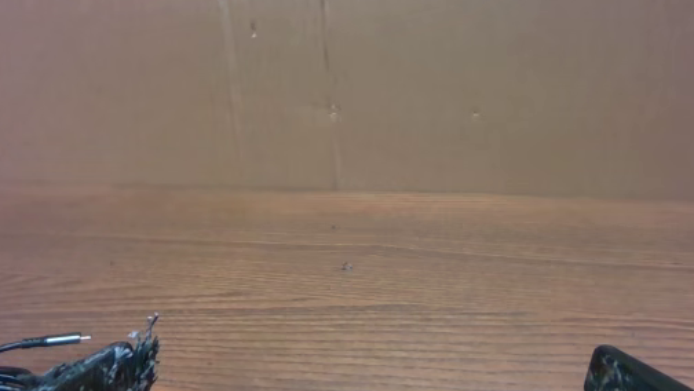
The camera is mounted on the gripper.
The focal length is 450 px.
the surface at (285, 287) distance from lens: 0.45m
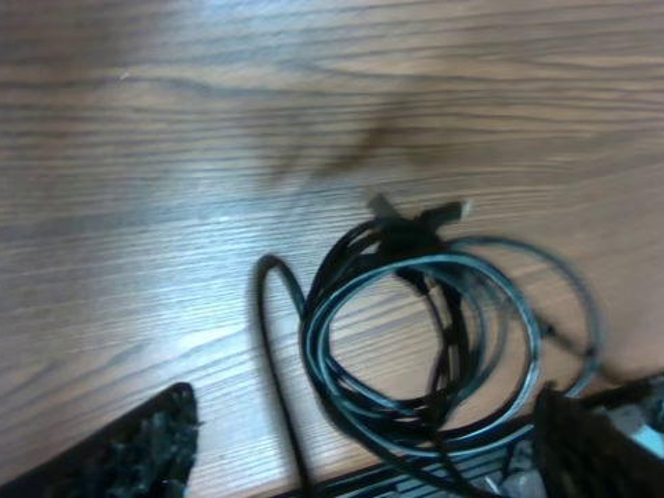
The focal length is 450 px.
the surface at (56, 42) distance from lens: 0.20m
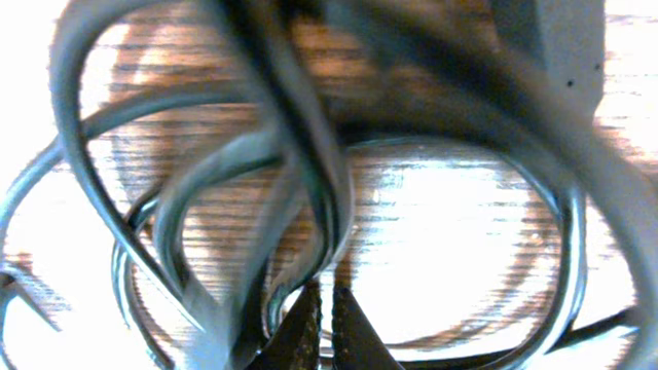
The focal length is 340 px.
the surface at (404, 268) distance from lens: 0.09m
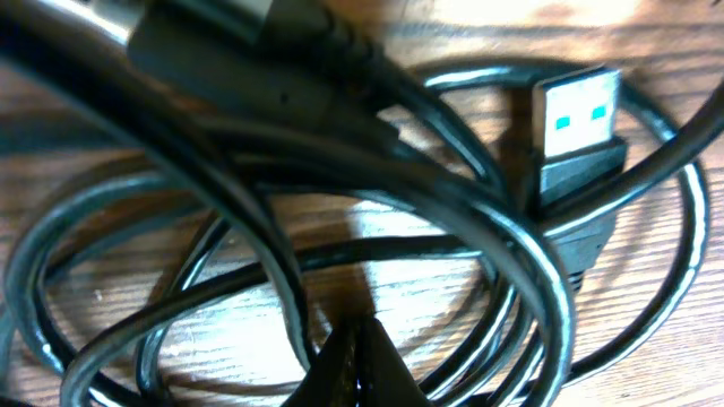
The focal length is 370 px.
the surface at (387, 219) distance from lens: 0.08m
